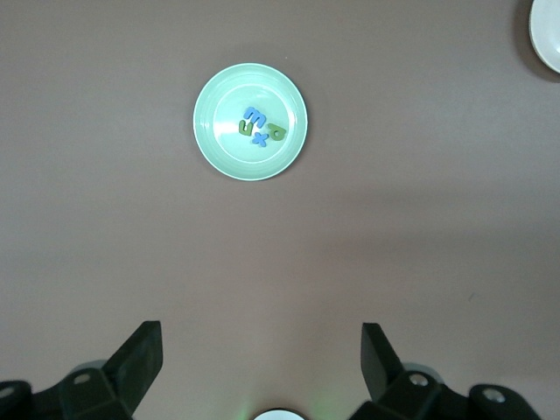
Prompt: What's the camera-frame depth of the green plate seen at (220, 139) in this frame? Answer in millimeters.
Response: Around 617 mm

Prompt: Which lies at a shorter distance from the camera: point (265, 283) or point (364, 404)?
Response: Point (364, 404)

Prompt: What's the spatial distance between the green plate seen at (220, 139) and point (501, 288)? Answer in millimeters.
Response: Around 607 mm

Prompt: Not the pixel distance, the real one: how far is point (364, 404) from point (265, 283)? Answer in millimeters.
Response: Around 587 mm

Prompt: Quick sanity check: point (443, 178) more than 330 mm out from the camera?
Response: Yes

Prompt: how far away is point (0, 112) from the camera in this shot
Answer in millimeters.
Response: Around 624 mm

